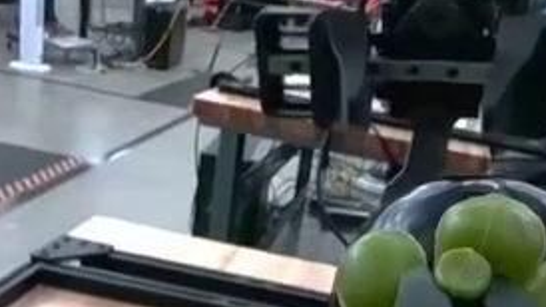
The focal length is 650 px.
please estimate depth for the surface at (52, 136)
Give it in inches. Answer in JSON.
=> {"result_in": 151.2}
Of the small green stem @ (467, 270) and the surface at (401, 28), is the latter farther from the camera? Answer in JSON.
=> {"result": true}
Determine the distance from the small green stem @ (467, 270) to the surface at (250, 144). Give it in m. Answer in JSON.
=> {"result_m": 1.786}
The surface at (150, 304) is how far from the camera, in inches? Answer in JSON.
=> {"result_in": 26.9}
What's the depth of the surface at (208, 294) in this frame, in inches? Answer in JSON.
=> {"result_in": 27.4}
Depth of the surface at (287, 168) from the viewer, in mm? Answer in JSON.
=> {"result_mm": 2656}
